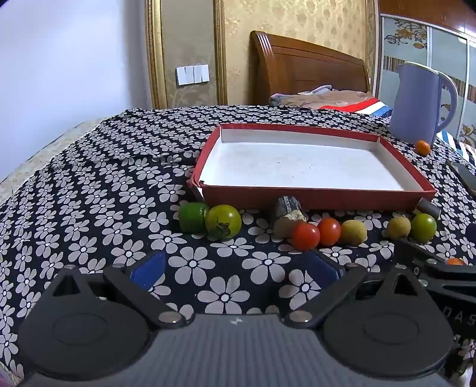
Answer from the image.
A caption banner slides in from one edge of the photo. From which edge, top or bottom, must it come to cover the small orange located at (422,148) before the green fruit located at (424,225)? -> top
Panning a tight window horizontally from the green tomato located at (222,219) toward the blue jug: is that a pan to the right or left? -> right
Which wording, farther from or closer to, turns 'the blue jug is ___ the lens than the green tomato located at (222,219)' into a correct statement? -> farther from
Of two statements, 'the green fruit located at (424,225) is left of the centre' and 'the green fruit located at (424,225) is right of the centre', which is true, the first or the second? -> the second
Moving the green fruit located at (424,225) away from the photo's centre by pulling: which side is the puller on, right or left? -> right
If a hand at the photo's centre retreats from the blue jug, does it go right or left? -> left
